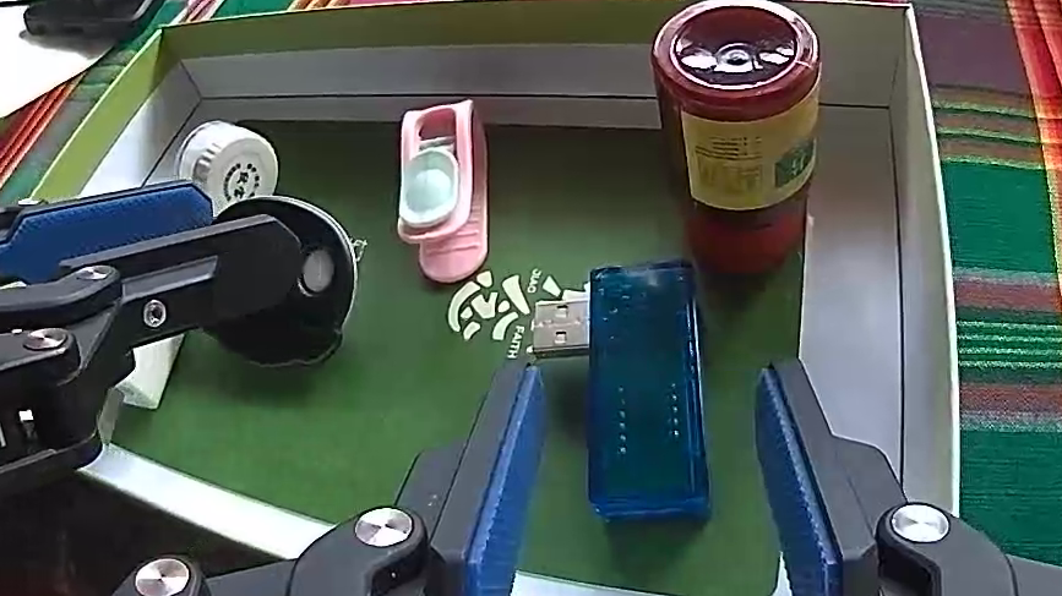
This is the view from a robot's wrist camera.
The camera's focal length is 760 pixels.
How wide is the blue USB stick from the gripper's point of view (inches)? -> 0.9
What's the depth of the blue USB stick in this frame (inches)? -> 5.5
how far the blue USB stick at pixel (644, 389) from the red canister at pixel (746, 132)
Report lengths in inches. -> 2.0
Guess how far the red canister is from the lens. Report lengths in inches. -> 5.3
